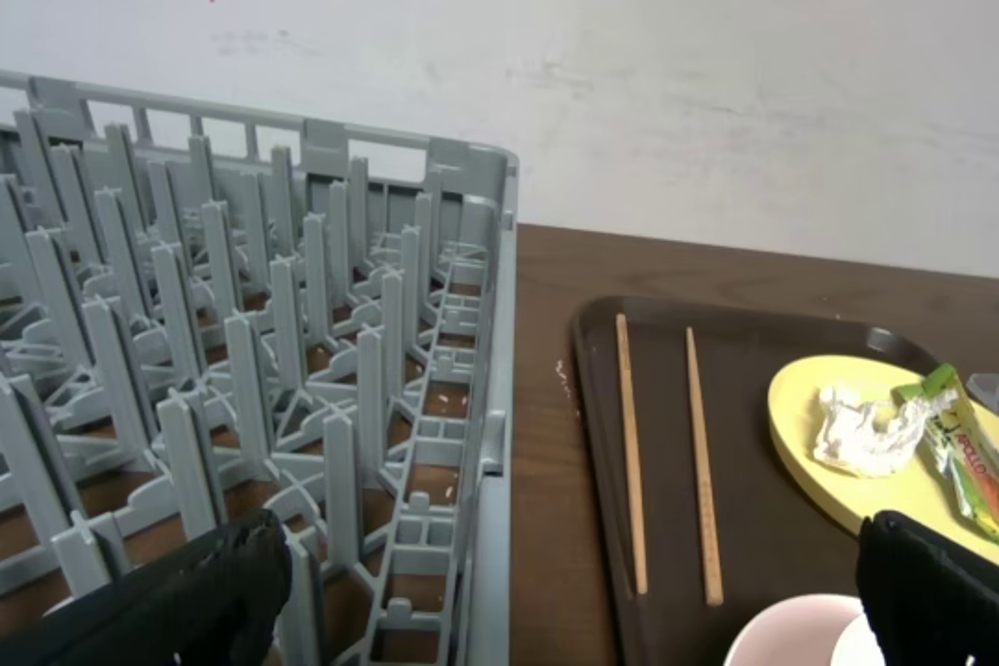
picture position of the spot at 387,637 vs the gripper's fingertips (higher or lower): lower
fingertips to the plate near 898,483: 33.5 centimetres
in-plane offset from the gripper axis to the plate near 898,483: right: 19.8 centimetres, then down: 16.6 centimetres
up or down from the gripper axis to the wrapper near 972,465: down
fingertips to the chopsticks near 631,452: 25.4 centimetres
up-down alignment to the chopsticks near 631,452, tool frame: down: 14.0 centimetres
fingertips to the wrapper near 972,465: 36.5 centimetres
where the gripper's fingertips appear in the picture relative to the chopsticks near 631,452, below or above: below
